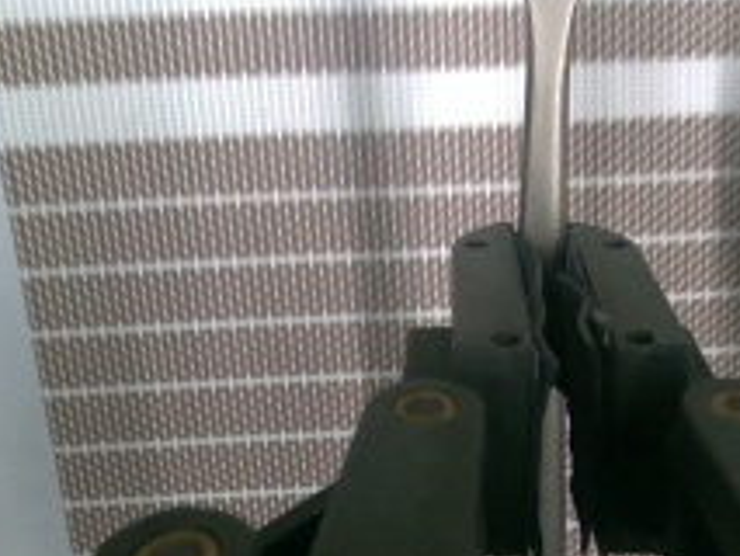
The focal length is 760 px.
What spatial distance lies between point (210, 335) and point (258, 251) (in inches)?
0.81

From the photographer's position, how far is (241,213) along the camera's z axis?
154 mm

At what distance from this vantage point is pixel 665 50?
0.456 feet

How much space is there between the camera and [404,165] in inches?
5.85

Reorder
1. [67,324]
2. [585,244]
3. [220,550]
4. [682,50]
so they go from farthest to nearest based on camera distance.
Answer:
[67,324]
[682,50]
[585,244]
[220,550]

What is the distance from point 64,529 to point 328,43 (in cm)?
11.9

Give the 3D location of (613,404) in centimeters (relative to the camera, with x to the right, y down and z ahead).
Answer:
(2.4, 1.3, 7.4)

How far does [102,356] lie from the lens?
0.538 feet

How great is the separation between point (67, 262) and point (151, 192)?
0.022m

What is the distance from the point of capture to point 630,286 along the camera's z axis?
0.274ft

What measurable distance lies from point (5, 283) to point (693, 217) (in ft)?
0.456

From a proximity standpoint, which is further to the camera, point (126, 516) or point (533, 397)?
point (126, 516)

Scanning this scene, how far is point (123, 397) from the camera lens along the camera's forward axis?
0.546 ft

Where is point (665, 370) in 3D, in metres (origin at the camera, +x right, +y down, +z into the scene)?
(0.029, 0.009, 0.073)

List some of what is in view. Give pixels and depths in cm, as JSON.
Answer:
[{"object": "metal fork", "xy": [550, 33], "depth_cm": 8.6}, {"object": "striped placemat", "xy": [262, 172], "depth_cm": 15.1}]

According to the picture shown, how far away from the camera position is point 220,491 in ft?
0.561

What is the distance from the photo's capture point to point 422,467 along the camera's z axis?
0.064 m
